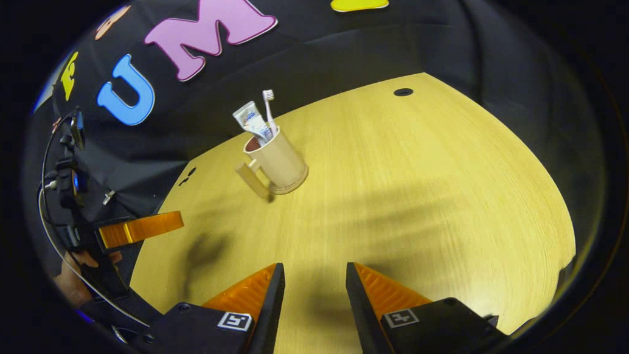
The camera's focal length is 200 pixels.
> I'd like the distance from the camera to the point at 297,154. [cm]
Approximately 36.6 centimeters.
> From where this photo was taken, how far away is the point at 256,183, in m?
0.323 meters or so.
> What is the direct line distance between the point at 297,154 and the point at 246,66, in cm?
That's roughly 37.6 centimeters.
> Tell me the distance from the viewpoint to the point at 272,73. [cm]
I'd estimate 50.0 centimeters.
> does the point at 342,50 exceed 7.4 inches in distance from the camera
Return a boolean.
true
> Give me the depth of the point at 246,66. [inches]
Roughly 18.3 inches.
